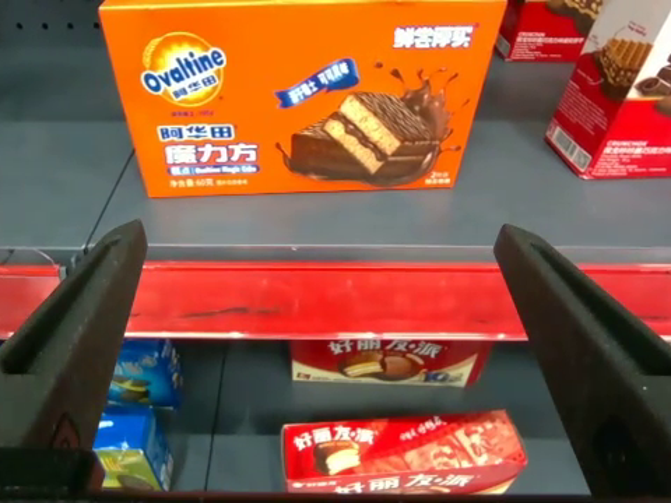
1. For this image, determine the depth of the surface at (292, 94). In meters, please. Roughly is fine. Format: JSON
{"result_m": 0.22}
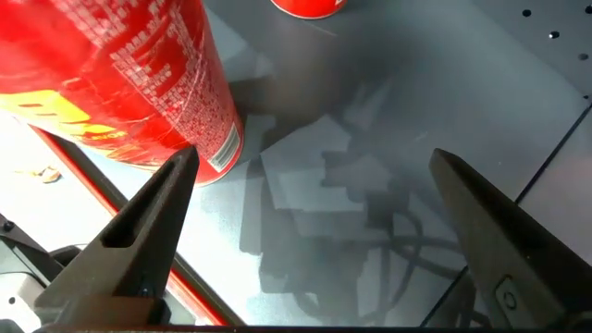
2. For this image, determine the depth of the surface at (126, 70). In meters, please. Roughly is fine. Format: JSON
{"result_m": 0.08}
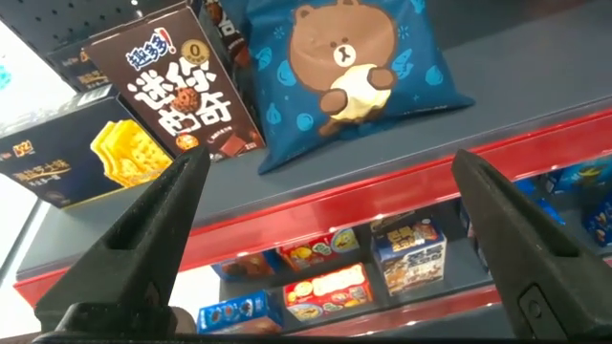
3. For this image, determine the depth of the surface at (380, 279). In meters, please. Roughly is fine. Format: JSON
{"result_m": 0.59}
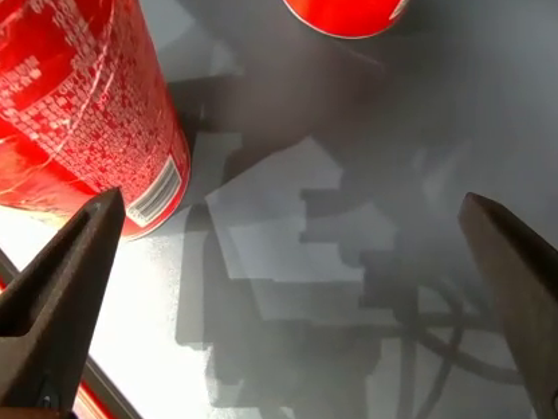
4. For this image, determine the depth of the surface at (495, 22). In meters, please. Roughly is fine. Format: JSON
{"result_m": 0.26}
